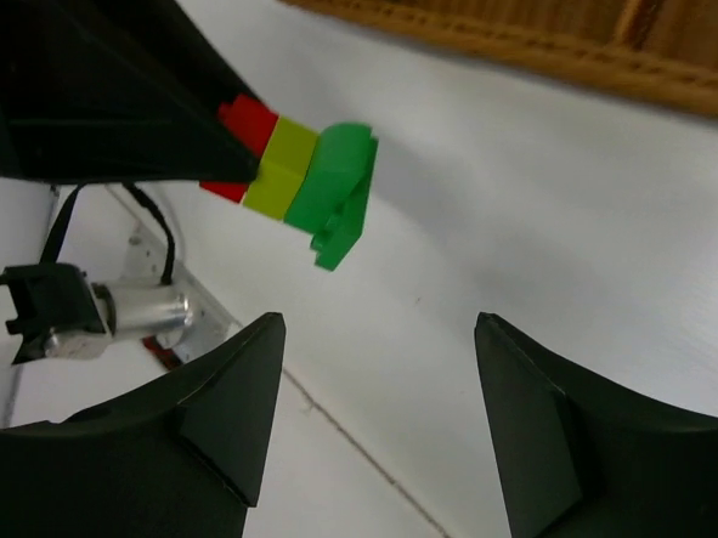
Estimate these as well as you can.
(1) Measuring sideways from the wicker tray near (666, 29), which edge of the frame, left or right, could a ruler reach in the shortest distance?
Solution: right
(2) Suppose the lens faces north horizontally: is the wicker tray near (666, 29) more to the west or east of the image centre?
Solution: east
